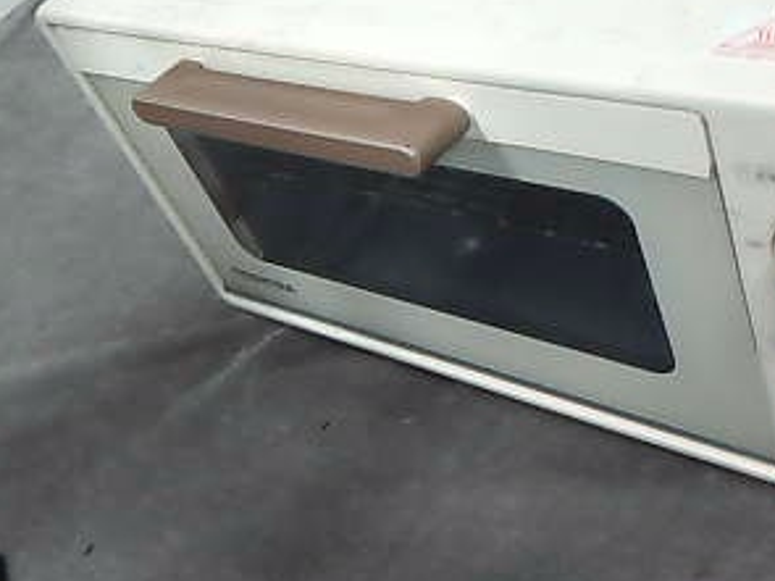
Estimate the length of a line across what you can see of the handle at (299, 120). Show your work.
Real span ≈ 2.2 cm
Edge pixels: (294, 154), (304, 89)
Apparent span = √((304 - 294)² + (154 - 89)²) = 66 px
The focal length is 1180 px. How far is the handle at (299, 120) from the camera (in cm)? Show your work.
Distance = focal length × real span / apparent span = 1180 × 2.2 / 66 = 39.3 cm
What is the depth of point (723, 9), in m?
0.33
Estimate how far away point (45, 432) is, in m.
0.61
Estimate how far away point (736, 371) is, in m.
0.39
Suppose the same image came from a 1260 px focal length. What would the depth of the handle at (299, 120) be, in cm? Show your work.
Distance = focal length × real span / apparent span = 1260 × 2.2 / 66 = 42.0 cm
